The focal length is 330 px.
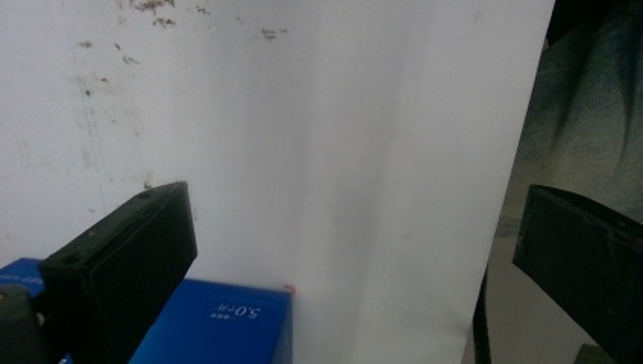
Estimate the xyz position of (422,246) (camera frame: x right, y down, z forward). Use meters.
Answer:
(0.072, 0.046, 0.236)

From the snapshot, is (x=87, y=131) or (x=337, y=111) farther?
(x=87, y=131)

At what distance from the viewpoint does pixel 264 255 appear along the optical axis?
0.255 meters

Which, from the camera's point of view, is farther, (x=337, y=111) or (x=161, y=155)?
(x=161, y=155)

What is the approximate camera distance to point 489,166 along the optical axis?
21.1 centimetres

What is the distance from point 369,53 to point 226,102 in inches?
3.82

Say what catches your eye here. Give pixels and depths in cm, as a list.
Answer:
- blue cardboard box (220, 326): 22.7 cm

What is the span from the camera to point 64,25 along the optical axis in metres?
0.215

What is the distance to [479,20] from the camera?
0.608ft

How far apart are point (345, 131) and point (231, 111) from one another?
3.04 inches

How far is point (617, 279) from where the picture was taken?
64 millimetres

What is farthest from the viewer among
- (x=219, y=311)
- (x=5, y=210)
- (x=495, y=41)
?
(x=5, y=210)

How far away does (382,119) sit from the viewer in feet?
0.689

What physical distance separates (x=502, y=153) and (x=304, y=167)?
12.9 centimetres

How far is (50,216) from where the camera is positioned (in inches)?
10.58

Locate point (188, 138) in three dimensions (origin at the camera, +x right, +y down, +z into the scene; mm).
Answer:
(-93, -31, 231)

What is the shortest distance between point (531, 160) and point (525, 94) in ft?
0.496

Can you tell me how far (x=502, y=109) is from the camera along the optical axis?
19.9cm
